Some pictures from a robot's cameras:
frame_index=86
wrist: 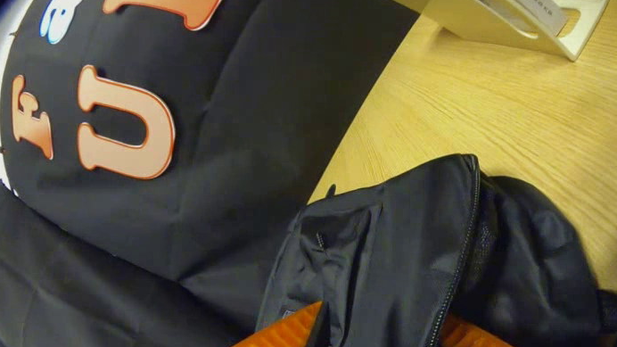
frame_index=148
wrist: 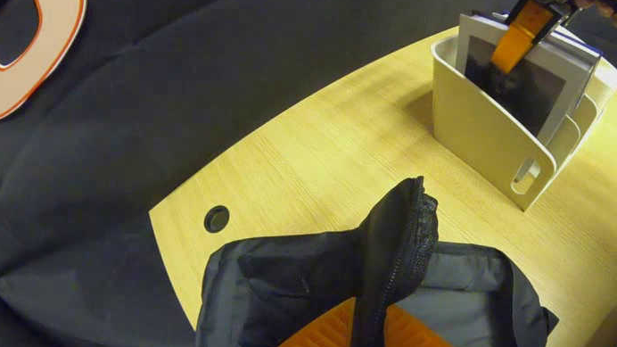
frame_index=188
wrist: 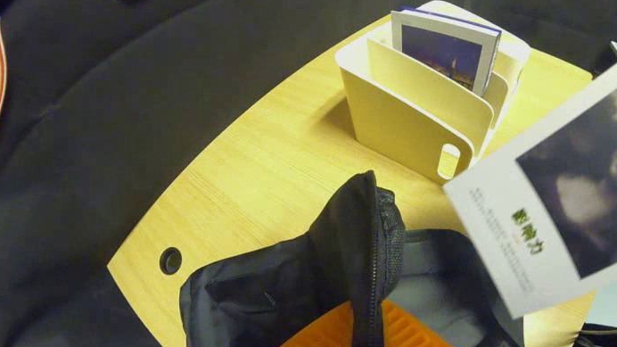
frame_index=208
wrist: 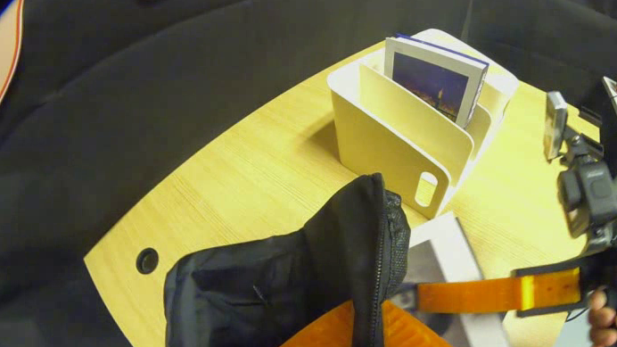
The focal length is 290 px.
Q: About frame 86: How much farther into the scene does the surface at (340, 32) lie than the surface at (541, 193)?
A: 39.3 centimeters
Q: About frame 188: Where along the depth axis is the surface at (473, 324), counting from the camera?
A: 25.5 centimeters
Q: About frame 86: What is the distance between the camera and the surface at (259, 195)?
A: 77.6 centimeters
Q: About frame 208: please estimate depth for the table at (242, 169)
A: 56.4 centimeters
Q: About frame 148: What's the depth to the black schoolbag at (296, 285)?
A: 33.3 centimeters
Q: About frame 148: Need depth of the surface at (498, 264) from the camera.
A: 26.5 centimeters
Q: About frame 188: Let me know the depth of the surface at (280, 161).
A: 53.5 centimeters
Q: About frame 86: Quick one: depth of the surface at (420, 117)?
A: 36.1 centimeters
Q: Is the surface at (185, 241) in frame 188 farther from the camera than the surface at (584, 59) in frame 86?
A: yes
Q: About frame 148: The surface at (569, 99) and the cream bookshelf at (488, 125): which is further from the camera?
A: the cream bookshelf at (488, 125)
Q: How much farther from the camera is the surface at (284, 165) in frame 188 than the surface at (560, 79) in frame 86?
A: 37.7 centimeters
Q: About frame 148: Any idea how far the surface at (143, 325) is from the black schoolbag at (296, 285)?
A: 45.1 centimeters
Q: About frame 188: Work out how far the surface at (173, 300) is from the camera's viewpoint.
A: 42.8 centimeters
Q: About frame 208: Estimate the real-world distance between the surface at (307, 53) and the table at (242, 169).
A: 34.6 centimeters
